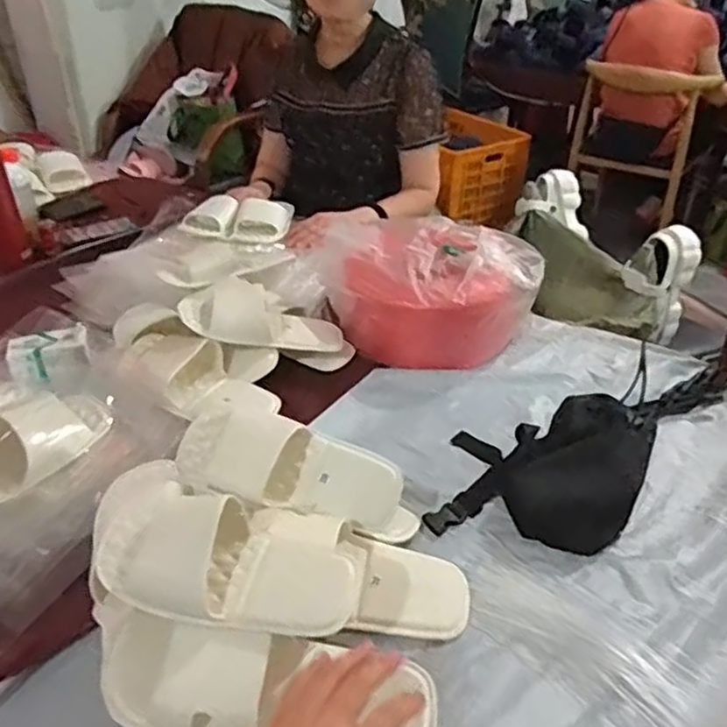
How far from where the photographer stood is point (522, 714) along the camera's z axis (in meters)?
0.598

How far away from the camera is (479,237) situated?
3.493 ft

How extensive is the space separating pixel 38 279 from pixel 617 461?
1.035 metres

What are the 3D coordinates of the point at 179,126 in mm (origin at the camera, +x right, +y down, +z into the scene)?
(-628, -811, 2364)

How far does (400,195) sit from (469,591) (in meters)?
1.011

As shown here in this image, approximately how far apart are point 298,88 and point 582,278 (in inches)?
29.06

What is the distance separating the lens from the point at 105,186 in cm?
161.8

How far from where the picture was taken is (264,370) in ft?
3.212

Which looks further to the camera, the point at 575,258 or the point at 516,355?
the point at 575,258

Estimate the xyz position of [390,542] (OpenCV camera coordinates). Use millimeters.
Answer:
(28, 185, 713)

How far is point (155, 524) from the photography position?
0.620 meters

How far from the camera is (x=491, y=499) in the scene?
2.585 feet

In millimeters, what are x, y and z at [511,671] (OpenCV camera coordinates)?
(135, 281, 629)

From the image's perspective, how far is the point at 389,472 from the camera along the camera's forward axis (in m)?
0.717

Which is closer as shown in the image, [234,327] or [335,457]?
[335,457]

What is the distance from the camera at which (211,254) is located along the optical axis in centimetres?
114.6

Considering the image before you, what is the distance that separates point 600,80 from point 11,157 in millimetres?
2112

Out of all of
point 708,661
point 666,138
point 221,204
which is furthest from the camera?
point 666,138

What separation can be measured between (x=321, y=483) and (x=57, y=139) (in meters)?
2.328

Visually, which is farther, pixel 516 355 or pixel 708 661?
pixel 516 355

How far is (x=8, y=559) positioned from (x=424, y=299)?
1.943ft

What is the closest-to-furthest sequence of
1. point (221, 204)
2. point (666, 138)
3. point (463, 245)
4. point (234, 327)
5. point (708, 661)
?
point (708, 661), point (234, 327), point (463, 245), point (221, 204), point (666, 138)

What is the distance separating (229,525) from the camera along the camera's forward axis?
62.1 cm
